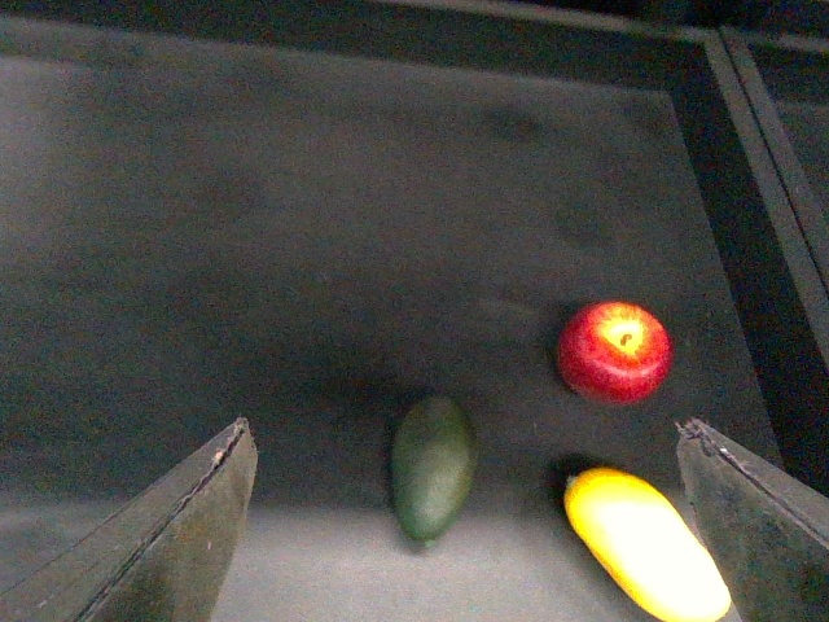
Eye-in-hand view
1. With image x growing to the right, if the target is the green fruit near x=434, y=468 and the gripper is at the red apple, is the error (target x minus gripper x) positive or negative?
negative
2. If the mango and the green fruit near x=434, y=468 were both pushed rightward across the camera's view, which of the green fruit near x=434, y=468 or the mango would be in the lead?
the mango
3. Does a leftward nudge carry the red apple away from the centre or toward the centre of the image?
toward the centre
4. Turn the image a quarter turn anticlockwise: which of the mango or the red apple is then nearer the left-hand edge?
the red apple
